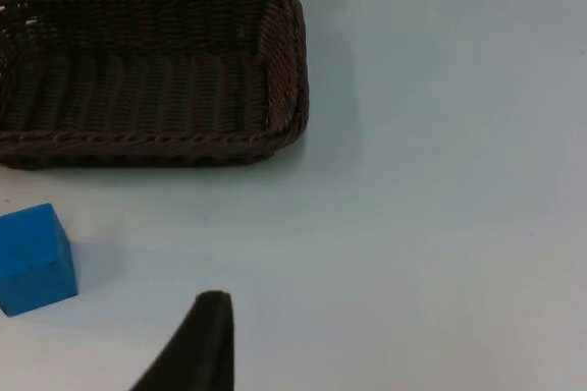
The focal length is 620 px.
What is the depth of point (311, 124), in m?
0.539
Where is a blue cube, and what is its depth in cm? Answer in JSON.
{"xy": [27, 259], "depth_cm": 40.5}
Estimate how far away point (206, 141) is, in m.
0.449
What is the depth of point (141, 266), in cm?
45.4
